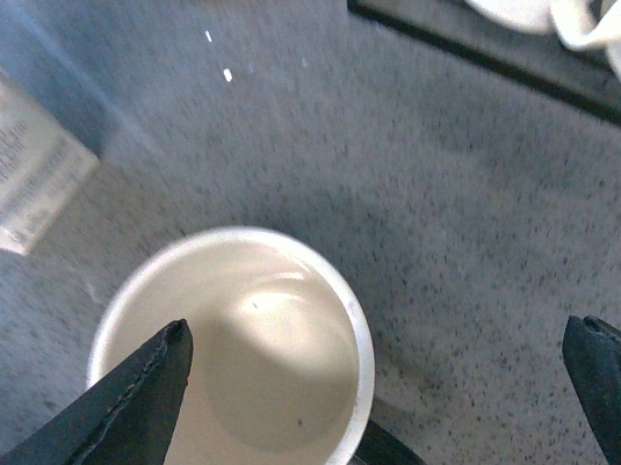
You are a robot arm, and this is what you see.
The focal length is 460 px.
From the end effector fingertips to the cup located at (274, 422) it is 148 mm.
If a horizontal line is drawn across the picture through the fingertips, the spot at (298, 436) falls below it.
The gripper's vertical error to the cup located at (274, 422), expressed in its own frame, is 126 mm down.
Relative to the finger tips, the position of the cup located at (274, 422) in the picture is lower.
